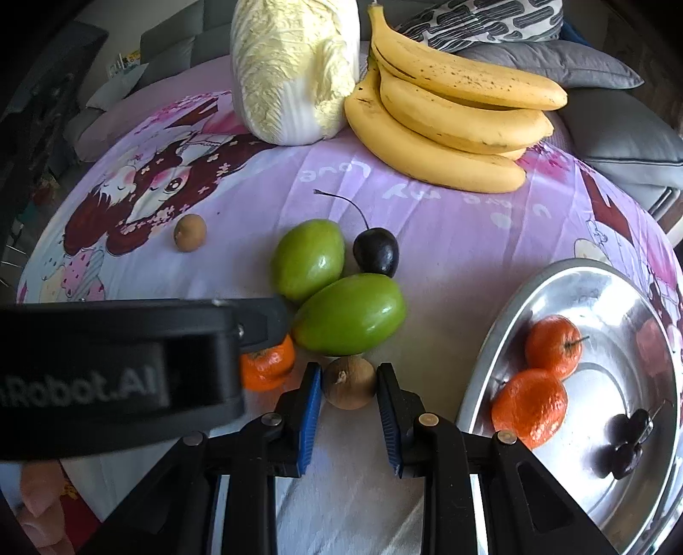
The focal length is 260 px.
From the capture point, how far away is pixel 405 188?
184 millimetres

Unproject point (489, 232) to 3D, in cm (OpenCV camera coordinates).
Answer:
(10.1, -4.8, 16.0)

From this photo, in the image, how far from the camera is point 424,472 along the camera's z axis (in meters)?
0.067

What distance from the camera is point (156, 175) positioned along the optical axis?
0.219m

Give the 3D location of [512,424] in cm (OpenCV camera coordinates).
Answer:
(7.4, 5.4, 9.0)

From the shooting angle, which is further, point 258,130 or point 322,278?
point 258,130

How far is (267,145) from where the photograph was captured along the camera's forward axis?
0.726ft

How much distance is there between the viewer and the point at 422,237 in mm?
161

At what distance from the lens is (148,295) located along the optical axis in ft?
0.503

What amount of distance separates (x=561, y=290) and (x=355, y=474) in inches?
6.05

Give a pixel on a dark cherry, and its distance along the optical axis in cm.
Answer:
[376,252], 13.6 cm

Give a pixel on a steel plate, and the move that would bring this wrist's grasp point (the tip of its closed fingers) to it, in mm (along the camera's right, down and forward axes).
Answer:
[490,341], offset (62, -19, -27)

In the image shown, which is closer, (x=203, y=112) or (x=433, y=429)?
(x=433, y=429)

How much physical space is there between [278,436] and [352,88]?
0.627ft

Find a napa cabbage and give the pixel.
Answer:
[295,68]

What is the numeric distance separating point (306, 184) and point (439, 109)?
11.6 centimetres

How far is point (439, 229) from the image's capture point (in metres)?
0.163

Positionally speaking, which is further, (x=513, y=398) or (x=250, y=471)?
(x=513, y=398)

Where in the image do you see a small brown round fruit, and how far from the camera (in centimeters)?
(349,383), 11.0 centimeters

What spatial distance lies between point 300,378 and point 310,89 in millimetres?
196

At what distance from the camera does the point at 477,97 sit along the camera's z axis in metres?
0.139
